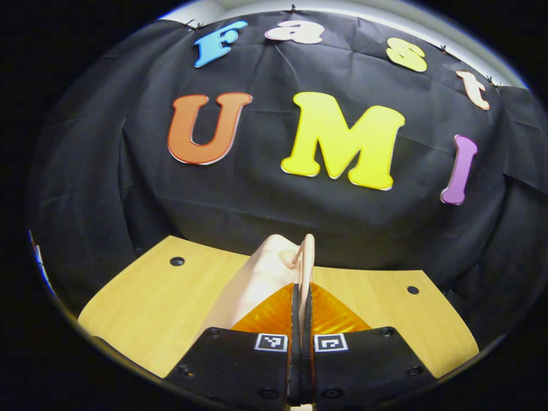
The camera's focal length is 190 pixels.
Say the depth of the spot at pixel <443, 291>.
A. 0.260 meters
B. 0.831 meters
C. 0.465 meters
C
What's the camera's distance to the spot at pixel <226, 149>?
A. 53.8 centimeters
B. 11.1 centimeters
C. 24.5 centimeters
A
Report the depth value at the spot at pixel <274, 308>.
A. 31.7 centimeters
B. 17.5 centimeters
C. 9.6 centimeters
C
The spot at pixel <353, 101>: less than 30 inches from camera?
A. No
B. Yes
B
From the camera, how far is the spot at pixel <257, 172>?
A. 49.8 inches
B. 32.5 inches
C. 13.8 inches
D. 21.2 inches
D
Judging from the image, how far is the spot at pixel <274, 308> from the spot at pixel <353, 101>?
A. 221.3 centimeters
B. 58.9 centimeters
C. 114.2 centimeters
B
